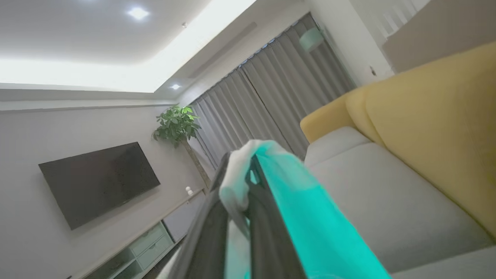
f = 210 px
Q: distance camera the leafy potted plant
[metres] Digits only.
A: 3.73
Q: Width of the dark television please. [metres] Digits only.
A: 0.73
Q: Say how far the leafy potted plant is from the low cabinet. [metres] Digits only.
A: 2.01
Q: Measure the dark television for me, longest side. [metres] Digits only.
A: 1.17
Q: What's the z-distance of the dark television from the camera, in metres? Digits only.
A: 2.39
